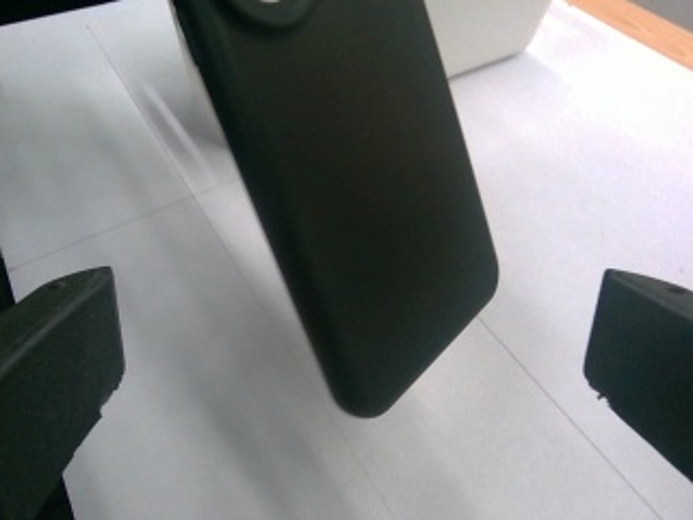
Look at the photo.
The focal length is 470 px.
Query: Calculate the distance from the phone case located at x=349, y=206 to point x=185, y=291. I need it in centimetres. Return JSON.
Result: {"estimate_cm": 15.5}
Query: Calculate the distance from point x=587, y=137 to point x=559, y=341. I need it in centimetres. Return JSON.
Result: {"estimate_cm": 16.8}
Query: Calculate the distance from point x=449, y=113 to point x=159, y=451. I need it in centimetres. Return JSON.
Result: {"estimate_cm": 17.5}
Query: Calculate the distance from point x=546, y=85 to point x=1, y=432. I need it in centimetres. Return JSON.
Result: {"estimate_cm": 40.1}
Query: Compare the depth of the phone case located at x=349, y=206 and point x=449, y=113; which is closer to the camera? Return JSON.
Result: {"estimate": "phone case located at x=349, y=206"}
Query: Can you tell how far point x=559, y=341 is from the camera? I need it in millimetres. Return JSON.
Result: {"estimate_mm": 243}
